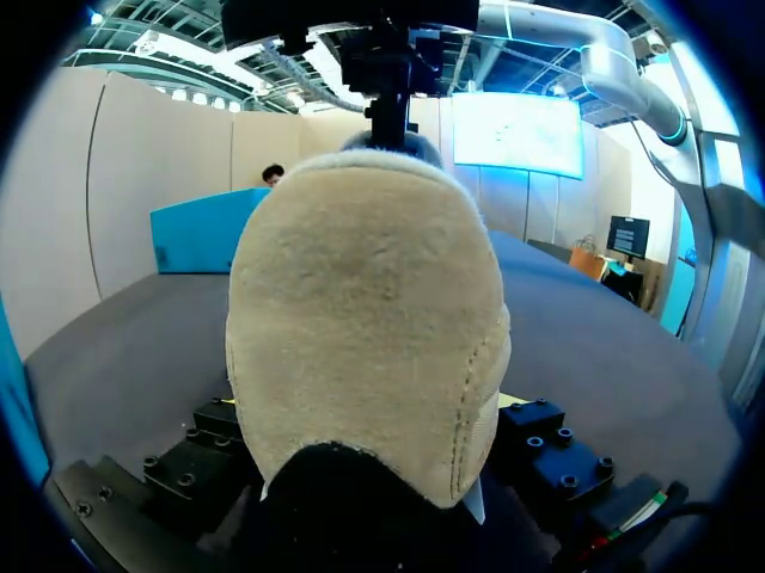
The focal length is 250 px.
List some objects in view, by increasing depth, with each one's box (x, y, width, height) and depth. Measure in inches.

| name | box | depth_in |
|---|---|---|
| blue partition panel | [151, 187, 119, 86] | 14.2 |
| brown paper bag | [569, 247, 36, 34] | 50.8 |
| white projection screen | [453, 92, 130, 87] | 54.5 |

